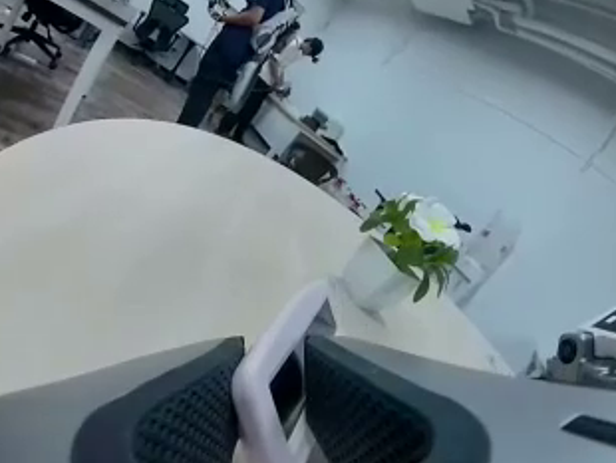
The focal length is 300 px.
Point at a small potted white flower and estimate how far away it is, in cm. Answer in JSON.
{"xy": [412, 247], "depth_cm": 30.5}
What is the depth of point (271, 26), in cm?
189.9
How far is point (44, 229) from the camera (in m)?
0.157
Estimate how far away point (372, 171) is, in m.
3.462
